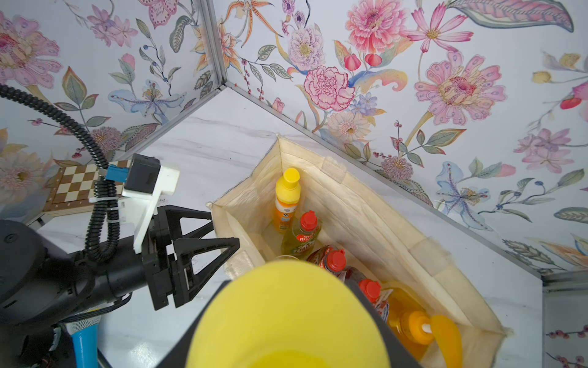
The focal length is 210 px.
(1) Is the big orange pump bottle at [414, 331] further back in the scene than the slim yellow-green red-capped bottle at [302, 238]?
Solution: no
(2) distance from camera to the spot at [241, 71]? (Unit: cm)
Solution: 75.5 centimetres
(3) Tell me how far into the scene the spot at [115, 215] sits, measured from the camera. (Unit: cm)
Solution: 20.5 centimetres
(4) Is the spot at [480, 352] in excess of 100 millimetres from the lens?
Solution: yes
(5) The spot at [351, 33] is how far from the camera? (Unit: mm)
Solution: 467 millimetres
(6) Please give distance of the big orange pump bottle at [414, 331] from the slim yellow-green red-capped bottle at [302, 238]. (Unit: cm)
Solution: 31.8 centimetres
